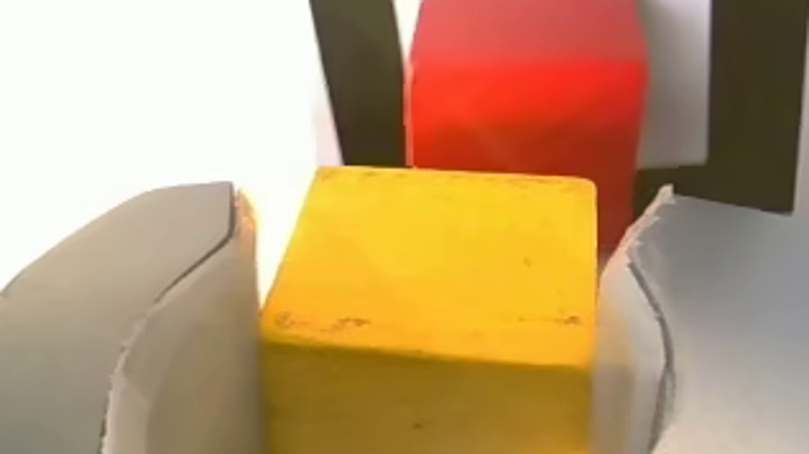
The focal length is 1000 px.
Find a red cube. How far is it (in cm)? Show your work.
Pixel: (532, 80)
Opposite edges: (407, 116), (644, 116)
Size in the image = 644 - 407 = 237 px
True size ≈ 3.8 cm
Depth = focal length * true size / size in the image = 1000 * 3.8 / 237 = 16.0 cm
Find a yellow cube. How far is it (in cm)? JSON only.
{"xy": [430, 348], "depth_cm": 11.5}
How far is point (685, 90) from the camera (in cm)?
20.6
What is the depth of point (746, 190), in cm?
21.5
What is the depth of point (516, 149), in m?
0.168
